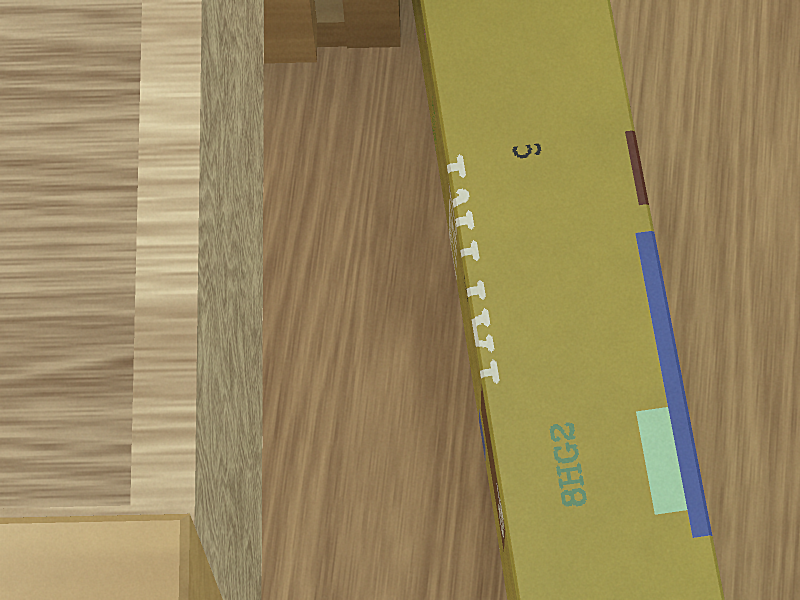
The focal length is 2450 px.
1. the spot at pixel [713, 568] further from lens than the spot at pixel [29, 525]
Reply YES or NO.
YES
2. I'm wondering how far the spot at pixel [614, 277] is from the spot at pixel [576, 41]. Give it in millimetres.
61 mm
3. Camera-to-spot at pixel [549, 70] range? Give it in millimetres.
584 mm
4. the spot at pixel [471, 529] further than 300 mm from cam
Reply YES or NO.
YES
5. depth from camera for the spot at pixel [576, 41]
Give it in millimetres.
587 mm
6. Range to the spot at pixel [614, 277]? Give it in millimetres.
565 mm
